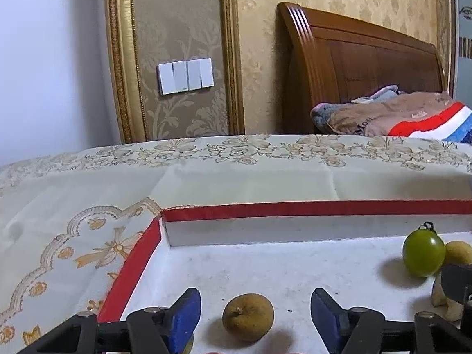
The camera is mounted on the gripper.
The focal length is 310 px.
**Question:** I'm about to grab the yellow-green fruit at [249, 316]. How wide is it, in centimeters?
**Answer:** Close to 2.8 cm.

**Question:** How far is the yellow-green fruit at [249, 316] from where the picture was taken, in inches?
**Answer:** I'd say 6.4 in.

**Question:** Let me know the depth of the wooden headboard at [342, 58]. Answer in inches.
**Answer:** That's 45.1 in.

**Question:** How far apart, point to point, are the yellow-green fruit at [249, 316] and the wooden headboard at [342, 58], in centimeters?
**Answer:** Estimated: 128.8 cm.

